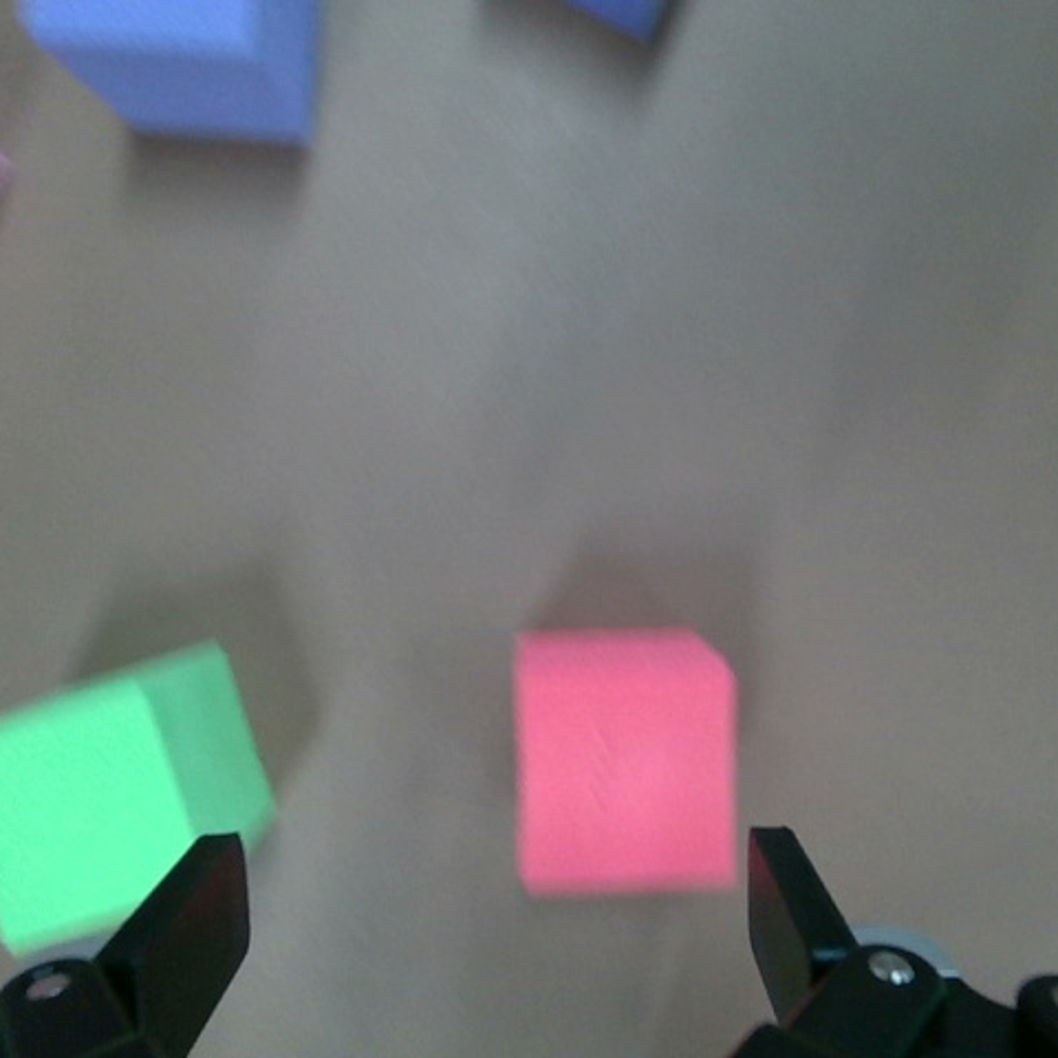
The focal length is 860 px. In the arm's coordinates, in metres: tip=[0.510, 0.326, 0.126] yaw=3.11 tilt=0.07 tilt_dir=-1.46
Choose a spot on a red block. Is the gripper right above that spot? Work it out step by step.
Red block: at (624, 759)
Spot straight below the gripper: (515, 735)
Gap right in the picture ~ 0.030 m
Gap up in the picture ~ -0.007 m
Picture right, in the arm's axes = (cos(yaw), sin(yaw)) = (cos(3.11), sin(3.11)) = (-1.000, 0.032)
Picture up, in the arm's axes = (-sin(yaw), cos(yaw)) = (-0.032, -1.000)
Move = gap right * picture right + gap up * picture up = 0.030 * (-1.000, 0.032) + (-0.007) * (-0.032, -1.000) = (-0.030, 0.008) m
New position = tip + move = (0.510, 0.326) + (-0.030, 0.008) = (0.480, 0.334) m
Length of the move = sqrt((-0.030)**2 + 0.008**2) = 0.031 m
Lined up (within 0.02 m)? 0.031 >= 0.02, so no
